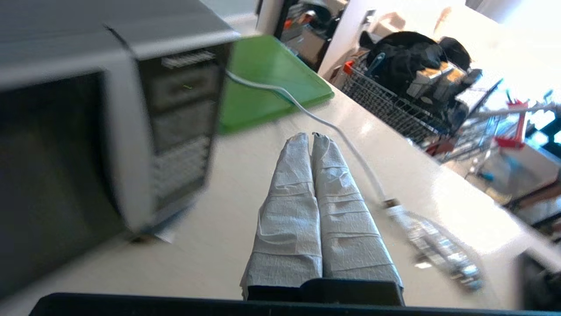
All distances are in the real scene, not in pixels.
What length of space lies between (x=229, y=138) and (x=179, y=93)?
1.063 feet

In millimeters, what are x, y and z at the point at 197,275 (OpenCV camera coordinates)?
(-115, 161, 388)

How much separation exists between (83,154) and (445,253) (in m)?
0.630

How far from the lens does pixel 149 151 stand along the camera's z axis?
0.274m

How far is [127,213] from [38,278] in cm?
9.9

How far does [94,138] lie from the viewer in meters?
0.216

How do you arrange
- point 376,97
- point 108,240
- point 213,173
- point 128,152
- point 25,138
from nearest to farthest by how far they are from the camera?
point 25,138 < point 128,152 < point 108,240 < point 213,173 < point 376,97

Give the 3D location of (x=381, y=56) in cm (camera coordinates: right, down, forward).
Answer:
(44.1, -44.6, 123.3)

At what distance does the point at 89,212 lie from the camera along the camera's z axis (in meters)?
0.273

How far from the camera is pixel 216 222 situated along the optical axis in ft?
1.483

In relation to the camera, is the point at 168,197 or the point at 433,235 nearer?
the point at 168,197

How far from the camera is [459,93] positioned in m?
1.137

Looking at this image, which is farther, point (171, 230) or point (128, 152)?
point (171, 230)

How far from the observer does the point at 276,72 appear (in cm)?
76.2

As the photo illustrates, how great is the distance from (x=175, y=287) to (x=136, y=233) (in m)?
0.087

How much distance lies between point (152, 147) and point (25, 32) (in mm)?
131

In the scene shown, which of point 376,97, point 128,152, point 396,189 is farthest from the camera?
point 376,97

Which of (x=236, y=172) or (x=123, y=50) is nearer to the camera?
(x=123, y=50)

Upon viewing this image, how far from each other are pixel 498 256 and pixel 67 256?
2.579 feet

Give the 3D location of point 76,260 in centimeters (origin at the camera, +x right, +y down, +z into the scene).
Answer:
(-22.8, 11.4, 31.2)

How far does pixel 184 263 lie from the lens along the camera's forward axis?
0.391 m

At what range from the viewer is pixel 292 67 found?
0.807 metres

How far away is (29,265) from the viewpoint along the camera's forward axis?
10.30 inches
